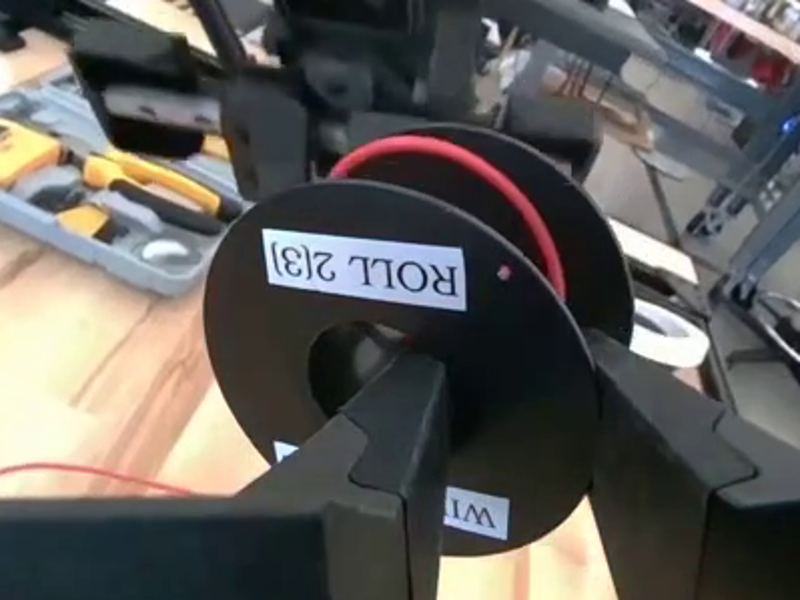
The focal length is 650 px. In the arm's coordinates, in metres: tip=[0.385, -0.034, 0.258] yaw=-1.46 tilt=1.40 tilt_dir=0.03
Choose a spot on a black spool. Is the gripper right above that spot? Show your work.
Black spool: at (422, 318)
Spot straight below the gripper: below the image
Offset right in the image ~ -0.020 m
Offset up in the image ~ -0.008 m (as if seen from straight overhead; perspective puts the point's pixel above the landing spot)
Image right, in the arm's axes = (cos(yaw), sin(yaw)) = (cos(-1.46), sin(-1.46)) = (0.111, -0.994)
Image up, in the arm's axes = (-sin(yaw), cos(yaw)) = (0.994, 0.111)
Move = offset right * image right + offset up * image up = -0.020 * (0.111, -0.994) + (-0.008) * (0.994, 0.111) = (-0.010, 0.019) m
Target = tip + move = (0.385, -0.034) + (-0.010, 0.019) = (0.375, -0.015) m
Length of the move = sqrt((-0.010)**2 + 0.019**2) = 0.021 m
Lined up (within 0.02 m)? 0.021 >= 0.02, so no
